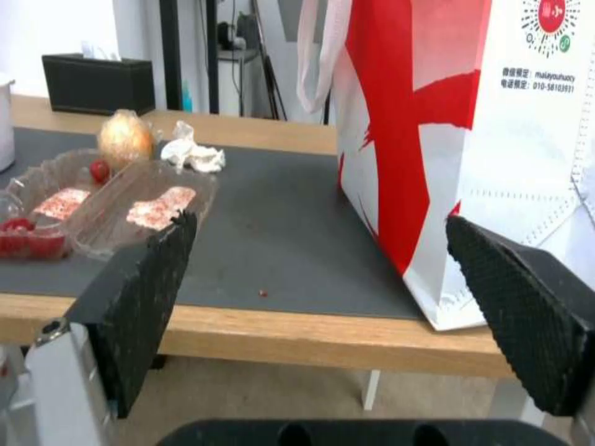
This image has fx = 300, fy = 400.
Out of the crumpled tissue at pixel (192, 154) and the takeout bag at pixel (434, 124), closest to the camera is the takeout bag.
In this photo, of point (196, 394) and the knotted bag at pixel (124, 139), the more distant one is point (196, 394).
Seen from the camera, point (82, 307) lies at a depth of 7.7 centimetres.
From the crumpled tissue at pixel (192, 154) to the takeout bag at pixel (434, 124) it is 40.0 centimetres.
In camera coordinates, point (519, 71) has a depth of 22.4 centimetres.
